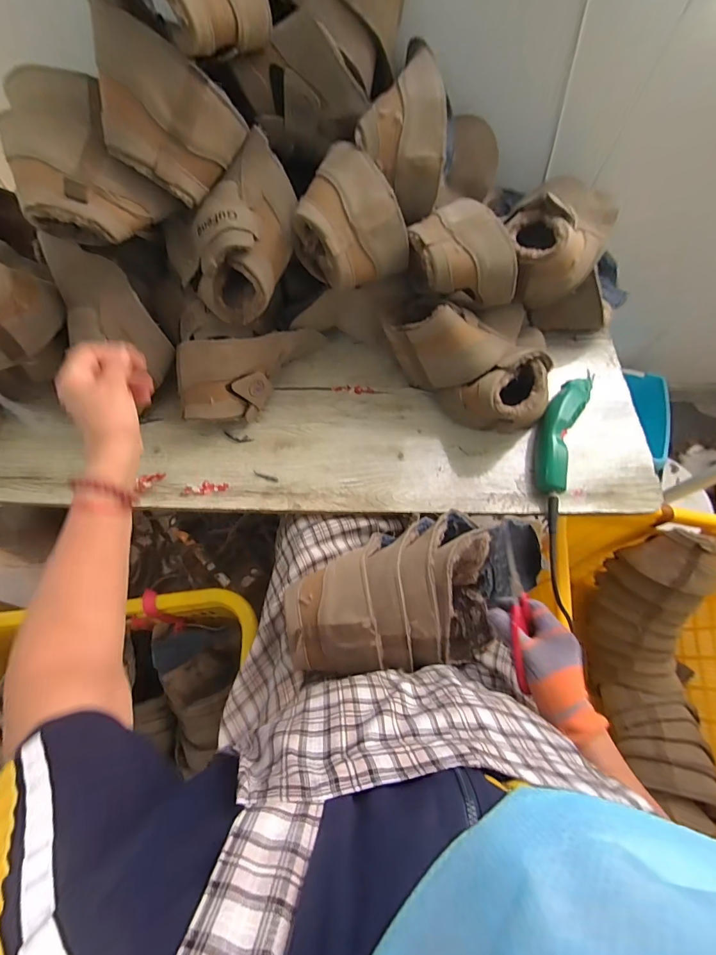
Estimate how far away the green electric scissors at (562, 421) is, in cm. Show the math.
Edge pixels: (573, 379), (542, 496)
Physical span parallel to the image plane ≈ 18.5 cm
Span in pixels = √((573 - 542)² + (496 - 379)²) = 121 px
Focal length ≈ 380 px
Depth = focal length × physical span / span in pixels = 380 × 18.5 / 121 = 58.1 cm
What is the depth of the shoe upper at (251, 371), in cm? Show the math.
Edge pixels: (176, 358), (322, 343)
Physical span parallel to the image plane ≈ 21.5 cm
Span in pixels = √((322 - 176)² + (358 - 343)²) = 147 px
Depth = focal length × physical span / span in pixels = 380 × 21.5 / 147 = 55.6 cm
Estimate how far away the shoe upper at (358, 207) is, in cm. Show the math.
Edge pixels: (346, 142), (346, 290)
Physical span parallel to the image plane ≈ 18.4 cm
Span in pixels = 290 - 142 = 148 px
Depth = focal length × physical span / span in pixels = 380 × 18.4 / 148 = 47.2 cm
